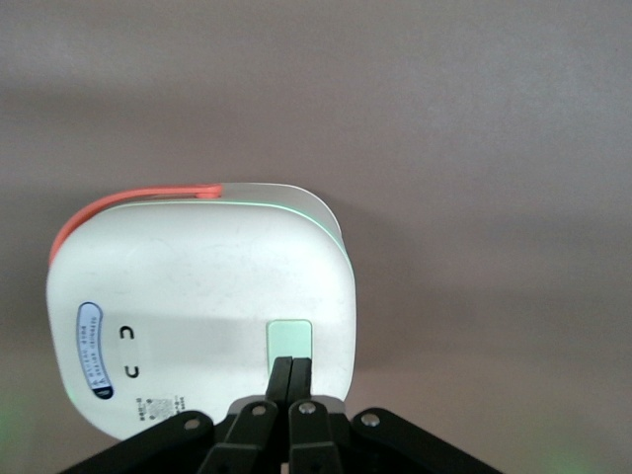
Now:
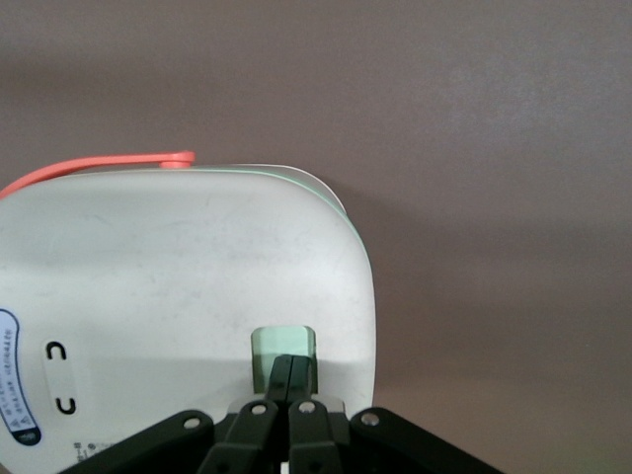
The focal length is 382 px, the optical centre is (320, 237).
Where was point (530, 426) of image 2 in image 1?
[491, 403]
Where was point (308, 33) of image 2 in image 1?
[311, 71]
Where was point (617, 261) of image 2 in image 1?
[566, 267]
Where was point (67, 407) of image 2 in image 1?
[133, 372]
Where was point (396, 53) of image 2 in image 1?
[384, 90]
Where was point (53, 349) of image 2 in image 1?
[125, 331]
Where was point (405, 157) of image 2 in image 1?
[390, 177]
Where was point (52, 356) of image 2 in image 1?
[124, 336]
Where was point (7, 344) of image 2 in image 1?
[93, 327]
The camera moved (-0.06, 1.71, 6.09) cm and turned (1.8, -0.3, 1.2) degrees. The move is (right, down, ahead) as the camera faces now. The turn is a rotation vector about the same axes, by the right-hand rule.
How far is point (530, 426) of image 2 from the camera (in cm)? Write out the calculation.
Match in image 1: (491, 403)
Lens distortion: small
Without the rotation = (491, 403) rotated by (-1.8, 0.3, -1.2) degrees = (499, 414)
Parallax in x = 499 - 530 = -31 px
Pixels from centre = 499 - 320 = 179 px
Depth = (focal length · move right - pixels from centre · move ahead) / parallax = (382 · (-0.06) - 179 · 6.09) / (-31) = (-22.92 - 1090.11) / (-31) = -1113.03 / (-31) = 35.9 cm
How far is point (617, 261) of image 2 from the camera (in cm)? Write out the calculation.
Match in image 1: (566, 267)
Lens distortion: small
Without the rotation = (566, 267) rotated by (-1.8, 0.3, -1.2) degrees = (570, 274)
Parallax in x = 570 - 617 = -47 px
Pixels from centre = 570 - 320 = 250 px
Depth = (focal length · move right - pixels from centre · move ahead) / parallax = (382 · (-0.06) - 250 · 6.09) / (-47) = (-22.92 - 1522.5) / (-47) = -1545.42 / (-47) = 32.9 cm
